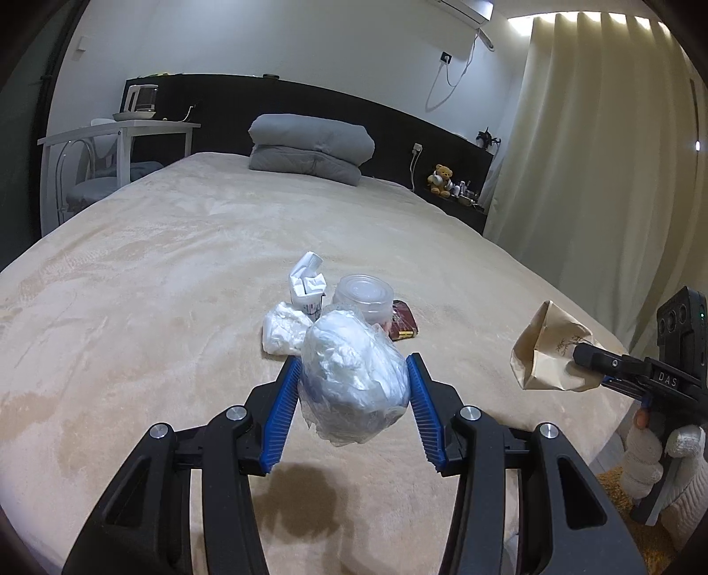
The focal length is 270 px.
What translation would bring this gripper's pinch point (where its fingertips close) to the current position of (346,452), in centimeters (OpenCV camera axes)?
(-0.6, 8.6, 5.5)

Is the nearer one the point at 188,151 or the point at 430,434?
the point at 430,434

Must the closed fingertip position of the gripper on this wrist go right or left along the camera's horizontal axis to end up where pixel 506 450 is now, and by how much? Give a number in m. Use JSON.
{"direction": "right", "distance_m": 0.043}

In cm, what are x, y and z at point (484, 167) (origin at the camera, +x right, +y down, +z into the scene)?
(119.2, -118.0, 211.8)

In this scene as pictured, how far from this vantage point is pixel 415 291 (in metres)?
0.442

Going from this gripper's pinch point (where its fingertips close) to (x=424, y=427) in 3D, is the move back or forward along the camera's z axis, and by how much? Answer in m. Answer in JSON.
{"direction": "back", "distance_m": 0.048}

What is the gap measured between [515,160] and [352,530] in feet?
7.534

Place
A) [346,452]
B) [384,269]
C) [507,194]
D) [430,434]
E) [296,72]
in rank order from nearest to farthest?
[430,434]
[346,452]
[384,269]
[296,72]
[507,194]

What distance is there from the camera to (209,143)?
4.753 feet

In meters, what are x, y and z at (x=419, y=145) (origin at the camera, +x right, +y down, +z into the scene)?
(0.498, -1.162, 1.847)

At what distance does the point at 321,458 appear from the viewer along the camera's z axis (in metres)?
0.176

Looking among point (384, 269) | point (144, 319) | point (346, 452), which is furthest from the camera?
point (384, 269)

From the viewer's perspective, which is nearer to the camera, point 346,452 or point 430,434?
point 430,434

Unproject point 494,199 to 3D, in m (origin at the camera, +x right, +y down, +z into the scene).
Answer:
(1.123, -0.775, 1.899)

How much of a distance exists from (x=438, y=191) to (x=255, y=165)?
1.401 meters

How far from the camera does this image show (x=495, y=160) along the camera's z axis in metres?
2.052

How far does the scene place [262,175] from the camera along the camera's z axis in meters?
1.119

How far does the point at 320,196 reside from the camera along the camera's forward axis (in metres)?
0.902

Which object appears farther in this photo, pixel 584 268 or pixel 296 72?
pixel 296 72

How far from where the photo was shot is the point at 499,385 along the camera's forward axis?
0.959ft

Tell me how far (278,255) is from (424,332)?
0.826 ft

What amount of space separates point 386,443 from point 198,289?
0.269m

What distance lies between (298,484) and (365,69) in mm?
2204

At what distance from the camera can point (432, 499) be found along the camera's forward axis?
16.8 centimetres

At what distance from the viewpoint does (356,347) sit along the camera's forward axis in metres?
0.085

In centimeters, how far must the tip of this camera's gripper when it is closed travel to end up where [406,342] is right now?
21.1

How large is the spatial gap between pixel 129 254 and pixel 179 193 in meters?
0.415
